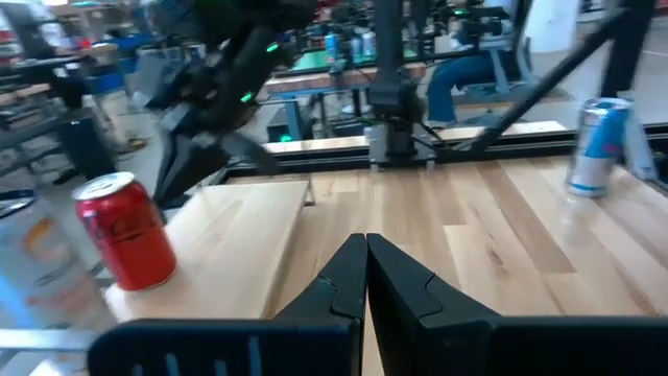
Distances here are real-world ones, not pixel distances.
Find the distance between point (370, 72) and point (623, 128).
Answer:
around 1.281 meters
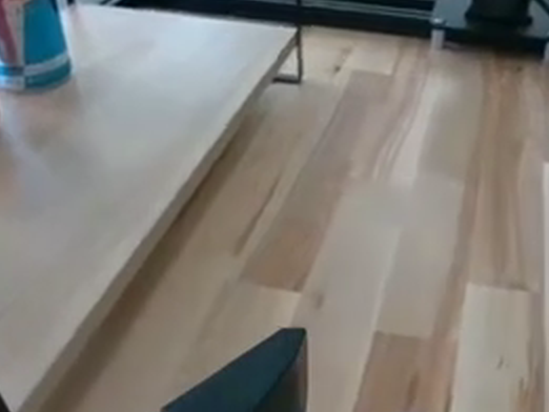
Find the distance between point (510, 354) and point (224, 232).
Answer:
around 0.185 meters
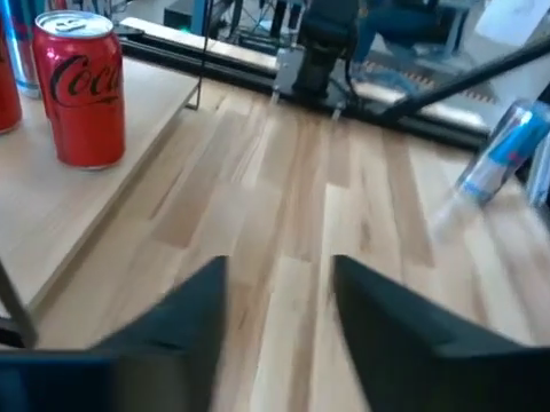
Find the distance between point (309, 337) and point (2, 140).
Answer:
around 0.338 meters
